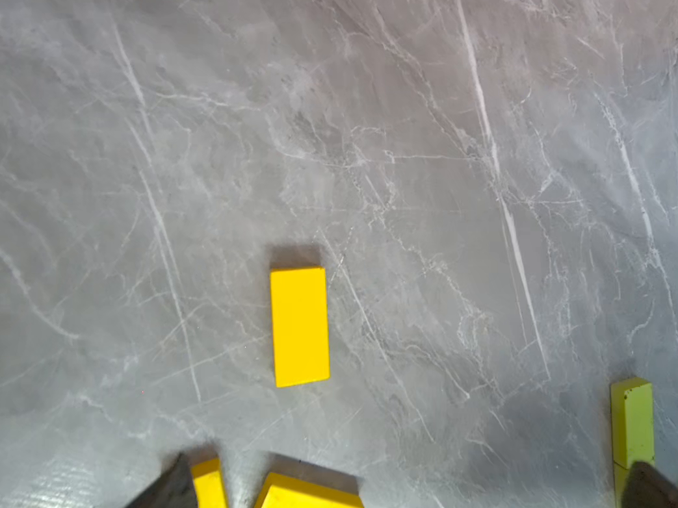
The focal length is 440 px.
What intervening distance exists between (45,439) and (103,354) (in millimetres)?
44

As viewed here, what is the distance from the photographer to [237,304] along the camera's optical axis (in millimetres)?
258

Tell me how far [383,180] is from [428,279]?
67mm

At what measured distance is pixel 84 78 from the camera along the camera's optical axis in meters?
0.235

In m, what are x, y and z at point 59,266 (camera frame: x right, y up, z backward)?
(-0.132, -0.005, -0.239)

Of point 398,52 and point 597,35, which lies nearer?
point 398,52

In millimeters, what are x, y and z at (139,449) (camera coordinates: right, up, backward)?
(-101, -95, -252)

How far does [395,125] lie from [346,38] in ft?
0.179

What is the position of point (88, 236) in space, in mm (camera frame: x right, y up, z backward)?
(-121, 9, -240)

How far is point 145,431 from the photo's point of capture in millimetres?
252

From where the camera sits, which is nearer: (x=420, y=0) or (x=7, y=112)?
(x=7, y=112)

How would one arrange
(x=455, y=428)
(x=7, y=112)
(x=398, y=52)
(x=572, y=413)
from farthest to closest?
(x=572, y=413) → (x=455, y=428) → (x=398, y=52) → (x=7, y=112)

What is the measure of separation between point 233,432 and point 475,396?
156 mm

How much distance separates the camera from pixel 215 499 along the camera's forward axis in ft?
0.812

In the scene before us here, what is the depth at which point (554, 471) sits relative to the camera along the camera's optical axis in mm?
313

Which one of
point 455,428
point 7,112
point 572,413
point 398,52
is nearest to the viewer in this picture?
point 7,112

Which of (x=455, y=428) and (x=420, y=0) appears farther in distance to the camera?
(x=455, y=428)

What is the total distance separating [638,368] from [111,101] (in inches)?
15.81

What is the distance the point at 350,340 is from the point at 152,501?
0.625 ft

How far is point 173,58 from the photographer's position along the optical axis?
0.795ft

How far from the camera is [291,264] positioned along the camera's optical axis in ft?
0.862

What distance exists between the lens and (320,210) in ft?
0.865

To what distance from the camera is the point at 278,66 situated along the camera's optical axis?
0.253 meters
